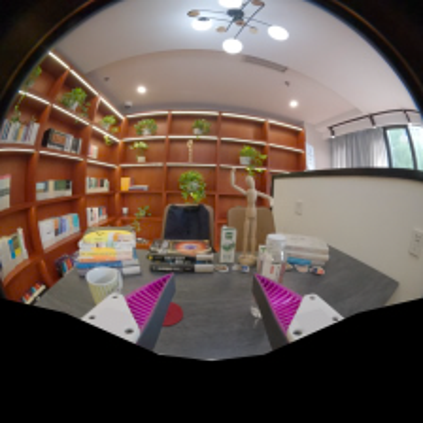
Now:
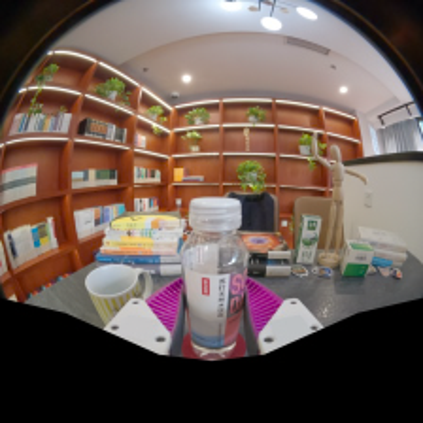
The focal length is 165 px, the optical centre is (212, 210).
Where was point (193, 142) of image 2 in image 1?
[140, 152]
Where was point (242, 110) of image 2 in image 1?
[189, 122]
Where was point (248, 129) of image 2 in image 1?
[192, 140]
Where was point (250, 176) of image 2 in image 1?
[191, 186]
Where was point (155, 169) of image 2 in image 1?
[104, 178]
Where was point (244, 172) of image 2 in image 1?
[186, 182]
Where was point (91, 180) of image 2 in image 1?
[50, 191]
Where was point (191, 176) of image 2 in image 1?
[136, 185]
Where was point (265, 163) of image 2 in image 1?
[206, 173]
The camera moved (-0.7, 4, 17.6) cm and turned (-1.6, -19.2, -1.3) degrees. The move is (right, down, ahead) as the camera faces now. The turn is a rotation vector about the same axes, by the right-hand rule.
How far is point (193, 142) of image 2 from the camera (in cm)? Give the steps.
Same point in image 1: (140, 152)
Lens distortion: too large to triangulate
Depth by eye ≈ 238.4 cm
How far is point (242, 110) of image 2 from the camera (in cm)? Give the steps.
Same point in image 1: (189, 122)
Lens distortion: too large to triangulate
Depth by eye ≈ 217.5 cm
